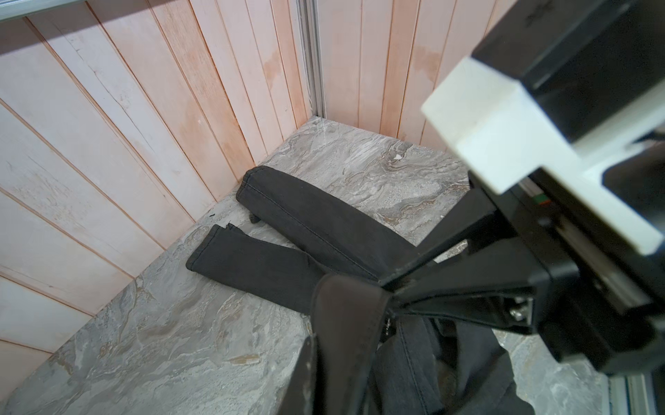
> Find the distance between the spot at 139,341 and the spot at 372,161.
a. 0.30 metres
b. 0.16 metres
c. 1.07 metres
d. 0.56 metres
d. 0.56 metres
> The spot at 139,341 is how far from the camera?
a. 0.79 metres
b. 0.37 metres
b. 0.37 metres
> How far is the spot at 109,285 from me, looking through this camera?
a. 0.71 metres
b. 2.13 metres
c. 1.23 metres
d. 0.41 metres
d. 0.41 metres
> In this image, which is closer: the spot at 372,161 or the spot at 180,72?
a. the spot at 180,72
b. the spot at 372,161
a. the spot at 180,72
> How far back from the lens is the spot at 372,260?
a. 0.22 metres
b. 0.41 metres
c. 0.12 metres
b. 0.41 metres
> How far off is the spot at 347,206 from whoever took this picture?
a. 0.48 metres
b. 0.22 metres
a. 0.48 metres
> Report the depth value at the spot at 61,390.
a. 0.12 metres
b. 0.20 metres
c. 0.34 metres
c. 0.34 metres
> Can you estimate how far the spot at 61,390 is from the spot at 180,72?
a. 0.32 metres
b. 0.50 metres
b. 0.50 metres
